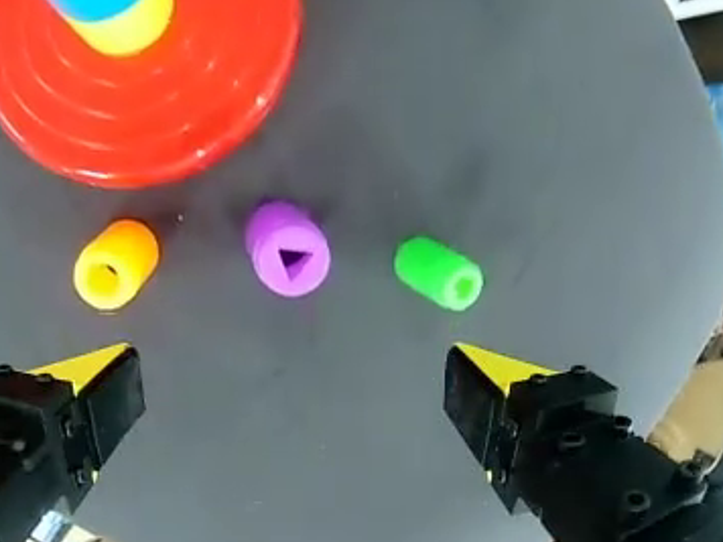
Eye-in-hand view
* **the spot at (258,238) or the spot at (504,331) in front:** The spot at (258,238).
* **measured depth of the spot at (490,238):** 263 millimetres.
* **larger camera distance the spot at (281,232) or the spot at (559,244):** The spot at (559,244).
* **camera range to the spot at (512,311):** 285 millimetres.
